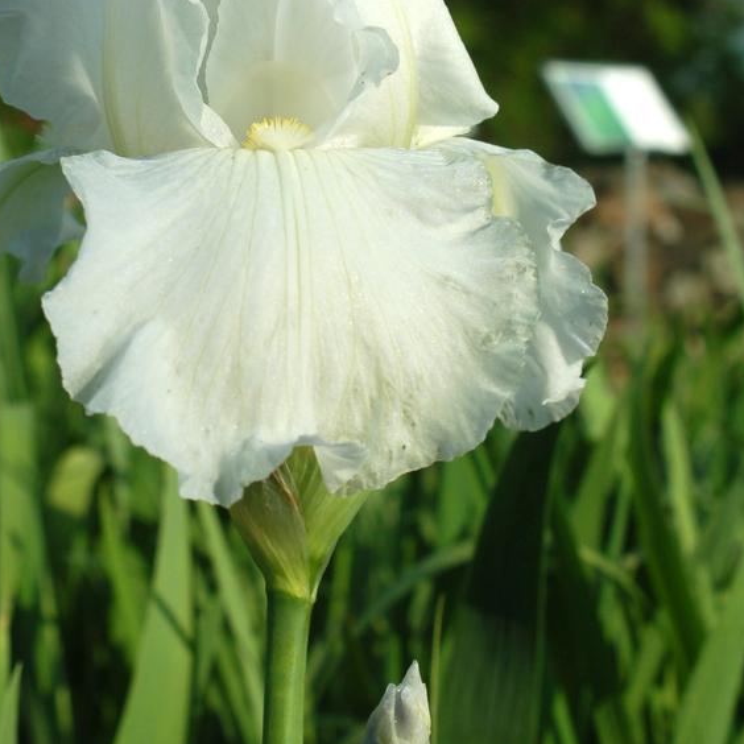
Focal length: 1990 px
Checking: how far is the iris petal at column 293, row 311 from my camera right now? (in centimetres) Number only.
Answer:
35.0
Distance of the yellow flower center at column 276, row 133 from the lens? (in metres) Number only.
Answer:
0.387
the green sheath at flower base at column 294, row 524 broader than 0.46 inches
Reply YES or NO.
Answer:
YES
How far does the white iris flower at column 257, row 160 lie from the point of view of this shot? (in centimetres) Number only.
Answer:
37.5
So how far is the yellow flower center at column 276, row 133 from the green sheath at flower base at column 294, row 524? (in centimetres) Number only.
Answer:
7.6
